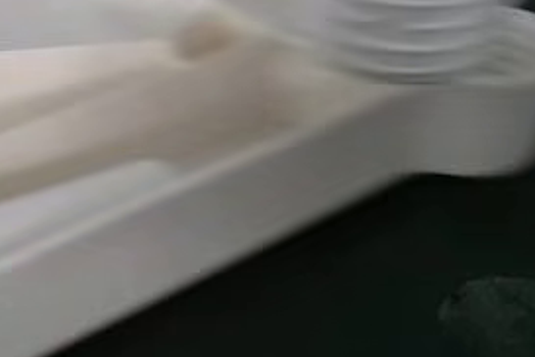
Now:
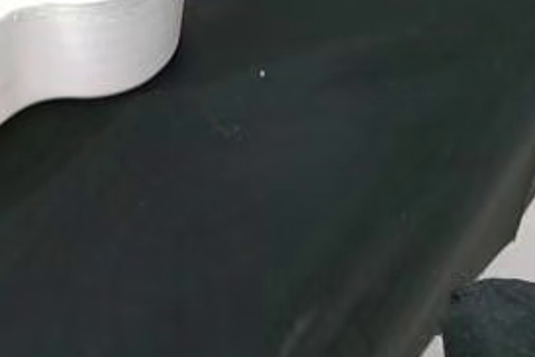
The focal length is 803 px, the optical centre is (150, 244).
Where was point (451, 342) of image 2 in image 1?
on the gripper
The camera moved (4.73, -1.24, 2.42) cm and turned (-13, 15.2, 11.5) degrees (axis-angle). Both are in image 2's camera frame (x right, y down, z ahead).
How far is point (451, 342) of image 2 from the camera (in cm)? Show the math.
Match in image 1: it moves with the camera, so can't triangulate
Estimated depth ≈ 9.9 cm
